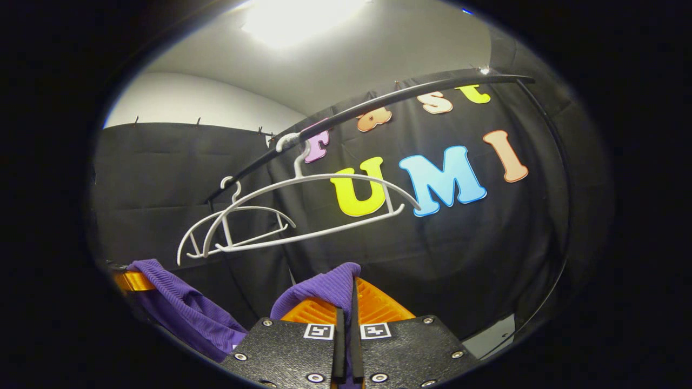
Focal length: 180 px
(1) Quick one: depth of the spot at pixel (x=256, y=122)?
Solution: 2.013 metres
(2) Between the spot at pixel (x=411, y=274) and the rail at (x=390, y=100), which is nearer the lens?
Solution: the rail at (x=390, y=100)
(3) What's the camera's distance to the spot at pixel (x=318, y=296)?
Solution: 0.101 metres
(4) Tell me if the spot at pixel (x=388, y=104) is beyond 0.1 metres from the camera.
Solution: yes
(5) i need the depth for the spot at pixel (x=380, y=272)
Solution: 0.697 metres
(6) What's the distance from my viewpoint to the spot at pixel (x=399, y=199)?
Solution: 0.735 metres
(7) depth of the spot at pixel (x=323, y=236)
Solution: 0.883 metres
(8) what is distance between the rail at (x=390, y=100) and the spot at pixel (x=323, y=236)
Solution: 0.806 metres
